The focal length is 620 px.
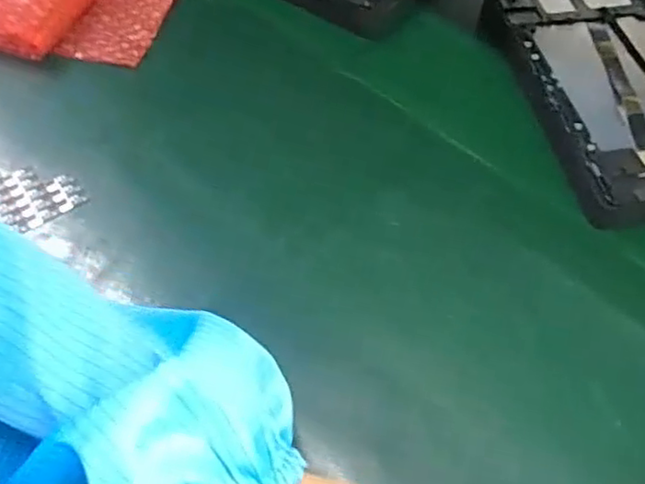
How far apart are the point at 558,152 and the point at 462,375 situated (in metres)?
0.177

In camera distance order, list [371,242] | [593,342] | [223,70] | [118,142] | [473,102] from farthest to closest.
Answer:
[118,142] → [223,70] → [473,102] → [371,242] → [593,342]

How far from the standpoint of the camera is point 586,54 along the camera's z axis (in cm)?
46.4

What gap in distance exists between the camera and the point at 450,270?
382mm

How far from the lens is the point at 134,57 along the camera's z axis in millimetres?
476

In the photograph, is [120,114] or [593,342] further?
[120,114]

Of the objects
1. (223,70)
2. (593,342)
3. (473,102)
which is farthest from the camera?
(223,70)

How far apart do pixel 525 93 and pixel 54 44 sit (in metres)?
0.356

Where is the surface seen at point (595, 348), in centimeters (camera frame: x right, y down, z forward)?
(15.7, 6.1, 34.9)

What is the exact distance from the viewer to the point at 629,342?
1.154 feet

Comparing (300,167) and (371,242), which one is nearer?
(371,242)

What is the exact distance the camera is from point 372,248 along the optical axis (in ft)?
1.335

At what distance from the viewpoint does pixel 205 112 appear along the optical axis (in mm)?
539

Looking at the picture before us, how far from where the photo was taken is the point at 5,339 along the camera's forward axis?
257 mm

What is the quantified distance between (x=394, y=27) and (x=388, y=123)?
0.086m

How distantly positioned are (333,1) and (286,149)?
12.9 cm

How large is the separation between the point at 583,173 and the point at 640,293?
86 mm

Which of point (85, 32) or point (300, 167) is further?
point (300, 167)

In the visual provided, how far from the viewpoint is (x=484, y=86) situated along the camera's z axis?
1.509 ft

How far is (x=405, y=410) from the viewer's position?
34.0 cm

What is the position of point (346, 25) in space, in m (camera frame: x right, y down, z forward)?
(0.020, -0.180, 0.509)

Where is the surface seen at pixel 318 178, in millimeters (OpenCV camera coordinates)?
(-3, -57, 548)

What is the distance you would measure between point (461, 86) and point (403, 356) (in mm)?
219
